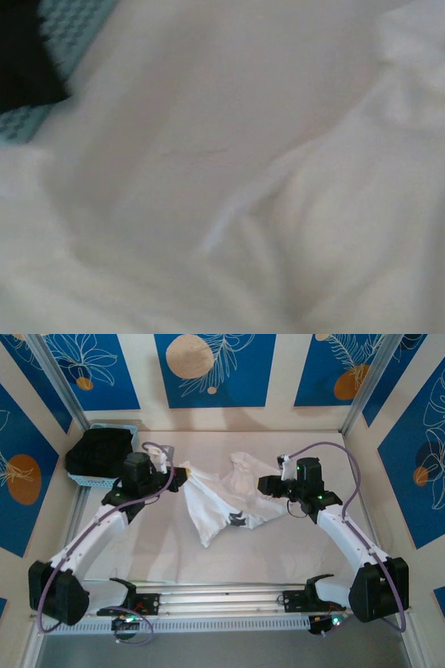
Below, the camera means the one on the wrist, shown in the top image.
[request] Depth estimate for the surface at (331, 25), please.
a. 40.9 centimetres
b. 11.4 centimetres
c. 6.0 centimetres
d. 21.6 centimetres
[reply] a.
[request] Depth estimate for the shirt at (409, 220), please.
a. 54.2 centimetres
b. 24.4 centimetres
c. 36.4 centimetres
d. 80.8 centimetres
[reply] b.
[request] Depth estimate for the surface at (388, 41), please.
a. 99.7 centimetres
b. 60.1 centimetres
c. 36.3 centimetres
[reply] c.
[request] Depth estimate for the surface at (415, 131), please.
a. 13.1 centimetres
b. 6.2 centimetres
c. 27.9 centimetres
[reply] c.
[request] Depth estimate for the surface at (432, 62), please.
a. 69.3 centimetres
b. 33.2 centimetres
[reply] b.
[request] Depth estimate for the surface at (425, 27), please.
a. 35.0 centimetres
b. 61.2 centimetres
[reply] a.
